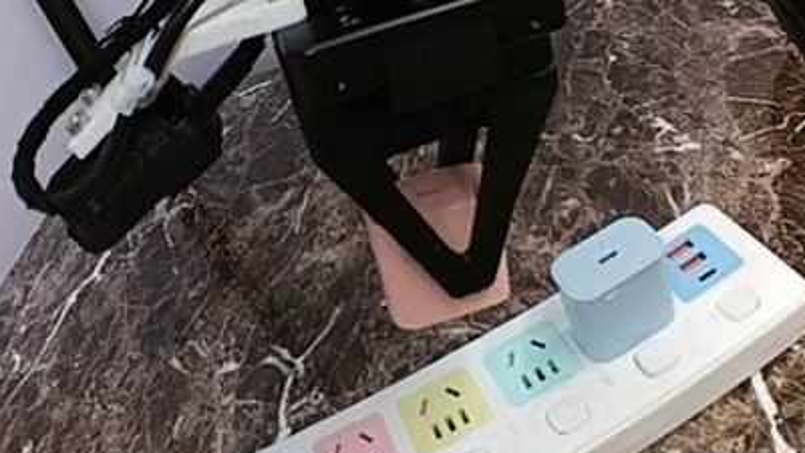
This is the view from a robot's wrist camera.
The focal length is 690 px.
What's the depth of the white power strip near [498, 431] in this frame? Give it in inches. Close to 10.1 in.
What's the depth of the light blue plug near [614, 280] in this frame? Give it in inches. Close to 9.5 in.
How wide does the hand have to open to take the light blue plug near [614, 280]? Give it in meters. I'd say 0.042 m.
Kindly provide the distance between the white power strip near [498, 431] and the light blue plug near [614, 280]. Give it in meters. Close to 0.076 m.
